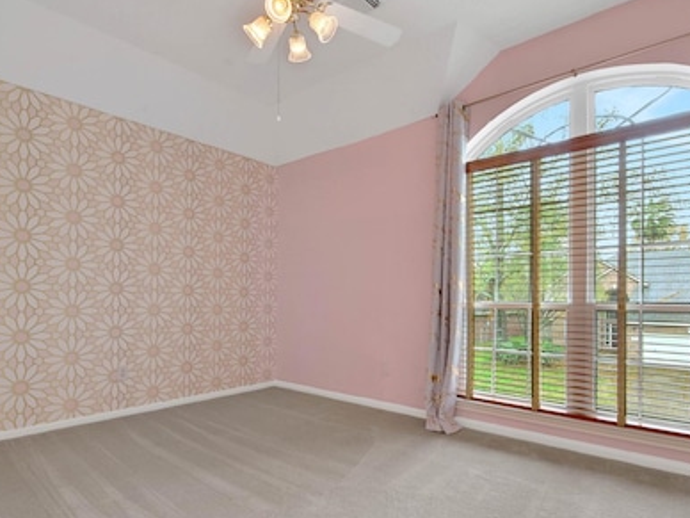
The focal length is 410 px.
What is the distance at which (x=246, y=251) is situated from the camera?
14.6 ft

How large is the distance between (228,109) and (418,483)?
3610 mm

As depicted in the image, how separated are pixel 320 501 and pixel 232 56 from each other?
10.7ft

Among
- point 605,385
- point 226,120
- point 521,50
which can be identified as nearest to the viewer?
point 605,385

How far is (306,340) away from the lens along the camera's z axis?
4.39 meters

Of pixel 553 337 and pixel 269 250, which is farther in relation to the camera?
pixel 269 250

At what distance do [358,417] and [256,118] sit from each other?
10.2 ft

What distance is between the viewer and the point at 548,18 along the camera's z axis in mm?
2971

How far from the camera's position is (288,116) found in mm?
4354

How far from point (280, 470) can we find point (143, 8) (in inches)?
123

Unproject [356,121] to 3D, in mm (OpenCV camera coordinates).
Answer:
(104, -1235, 3996)

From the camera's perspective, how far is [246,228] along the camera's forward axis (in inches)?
176

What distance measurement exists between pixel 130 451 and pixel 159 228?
6.33 ft

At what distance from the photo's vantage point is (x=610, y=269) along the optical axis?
2.69 metres

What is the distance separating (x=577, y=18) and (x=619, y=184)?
3.84ft

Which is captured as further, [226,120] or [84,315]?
[226,120]

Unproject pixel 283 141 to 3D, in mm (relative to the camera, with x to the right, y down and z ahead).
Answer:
(-663, -1221, 4600)

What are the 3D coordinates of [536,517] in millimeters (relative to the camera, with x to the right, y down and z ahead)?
(900, 1222, 1821)

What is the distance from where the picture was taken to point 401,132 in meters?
3.81

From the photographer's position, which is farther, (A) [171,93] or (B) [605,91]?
(A) [171,93]

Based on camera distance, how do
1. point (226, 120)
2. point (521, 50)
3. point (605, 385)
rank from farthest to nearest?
point (226, 120), point (521, 50), point (605, 385)

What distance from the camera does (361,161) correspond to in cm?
409

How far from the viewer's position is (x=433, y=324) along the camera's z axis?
10.5 feet
